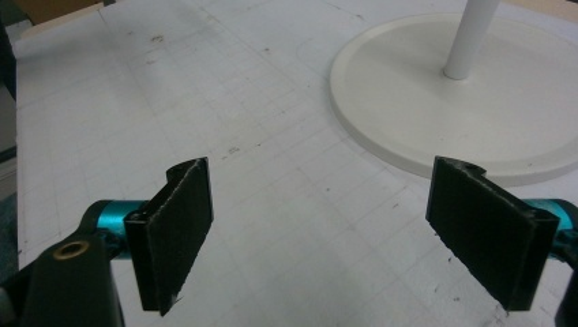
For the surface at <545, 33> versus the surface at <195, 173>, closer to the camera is the surface at <195, 173>.
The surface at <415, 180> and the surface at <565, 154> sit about nine centimetres from each other.
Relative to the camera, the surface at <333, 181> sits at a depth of twenty centimetres.
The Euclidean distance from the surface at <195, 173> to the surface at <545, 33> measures thirty-three centimetres.
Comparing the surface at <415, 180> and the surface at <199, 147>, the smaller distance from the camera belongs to the surface at <415, 180>.
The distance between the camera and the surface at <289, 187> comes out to twenty-one centimetres.
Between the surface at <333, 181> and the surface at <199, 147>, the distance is eleven centimetres.
